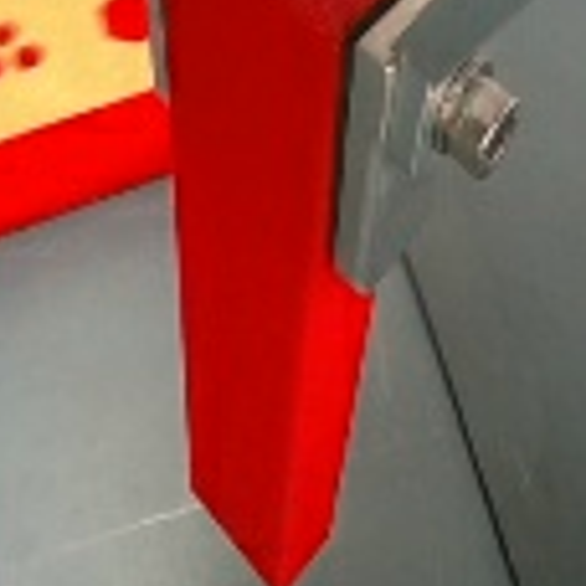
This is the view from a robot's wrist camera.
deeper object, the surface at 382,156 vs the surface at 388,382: The surface at 388,382
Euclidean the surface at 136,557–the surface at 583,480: 18.5 cm
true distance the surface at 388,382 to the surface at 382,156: 26.7 cm
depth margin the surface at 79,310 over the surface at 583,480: 6.3 cm
